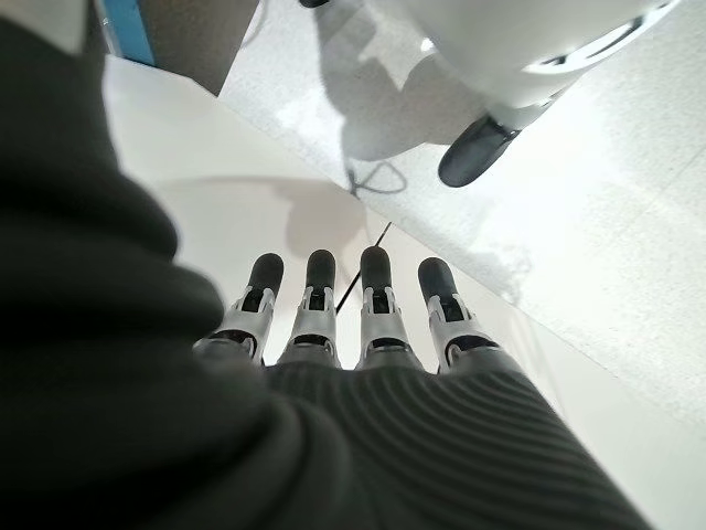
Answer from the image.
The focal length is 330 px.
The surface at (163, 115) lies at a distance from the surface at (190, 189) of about 6.1 inches.
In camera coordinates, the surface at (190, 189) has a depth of 10.7 inches.
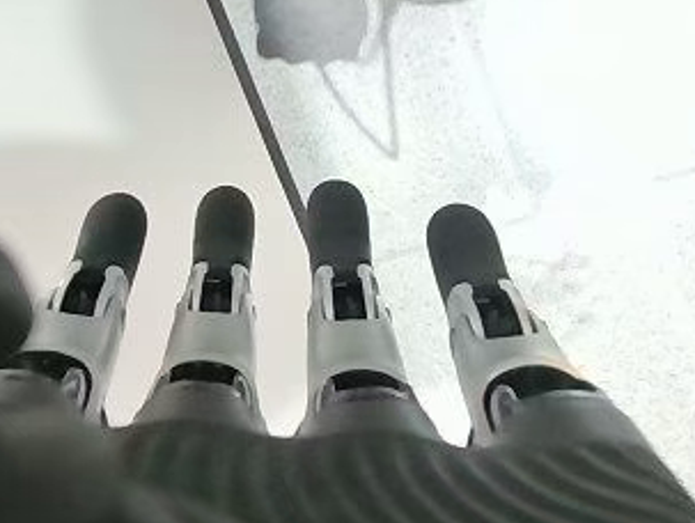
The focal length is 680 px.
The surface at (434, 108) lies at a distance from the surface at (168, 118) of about 9.8 inches.
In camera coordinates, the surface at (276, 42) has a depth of 21.9 inches.
